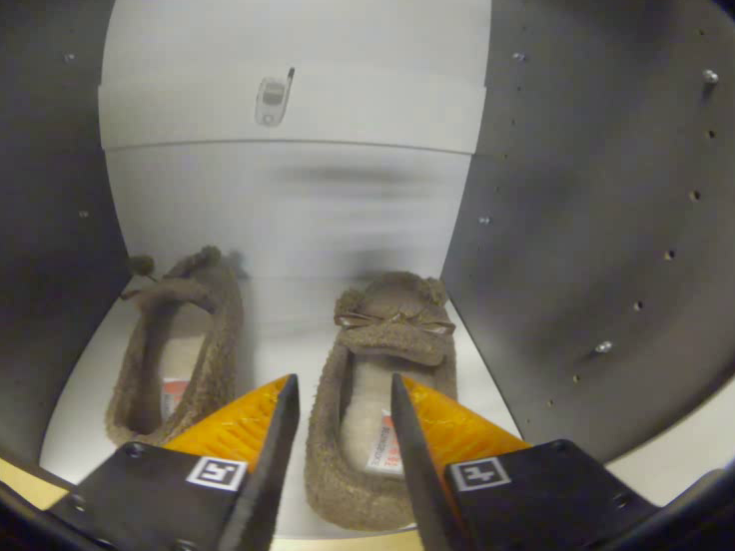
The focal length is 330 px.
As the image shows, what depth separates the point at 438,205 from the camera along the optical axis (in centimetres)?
29.8

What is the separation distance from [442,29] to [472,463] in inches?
12.53

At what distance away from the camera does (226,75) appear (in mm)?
198

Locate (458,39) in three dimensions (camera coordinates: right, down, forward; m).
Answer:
(0.080, -0.227, 0.199)

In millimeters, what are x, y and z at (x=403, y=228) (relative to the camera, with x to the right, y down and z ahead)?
(35, -52, 311)

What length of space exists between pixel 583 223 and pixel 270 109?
0.243m

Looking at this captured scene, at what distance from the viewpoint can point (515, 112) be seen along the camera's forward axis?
187 mm

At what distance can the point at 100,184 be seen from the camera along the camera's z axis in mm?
220

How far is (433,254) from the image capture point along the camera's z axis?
331 millimetres

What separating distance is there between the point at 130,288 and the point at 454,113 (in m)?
0.375

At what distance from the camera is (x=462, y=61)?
212 millimetres

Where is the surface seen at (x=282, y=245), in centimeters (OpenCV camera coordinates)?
(-8.2, -3.3, 30.8)

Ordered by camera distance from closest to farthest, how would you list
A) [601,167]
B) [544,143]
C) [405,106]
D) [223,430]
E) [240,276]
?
[223,430], [601,167], [544,143], [405,106], [240,276]

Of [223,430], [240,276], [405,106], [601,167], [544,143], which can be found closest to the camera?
[223,430]

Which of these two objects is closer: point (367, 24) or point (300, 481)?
point (300, 481)

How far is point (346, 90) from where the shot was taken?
0.224 meters

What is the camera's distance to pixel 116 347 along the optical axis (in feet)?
0.666

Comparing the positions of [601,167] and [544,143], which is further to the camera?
[544,143]

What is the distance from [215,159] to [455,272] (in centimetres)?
25.0

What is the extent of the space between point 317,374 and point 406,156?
8.49 inches

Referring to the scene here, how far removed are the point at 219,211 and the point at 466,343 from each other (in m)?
0.259

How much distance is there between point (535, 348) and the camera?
18.0 cm

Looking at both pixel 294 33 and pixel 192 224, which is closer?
pixel 294 33
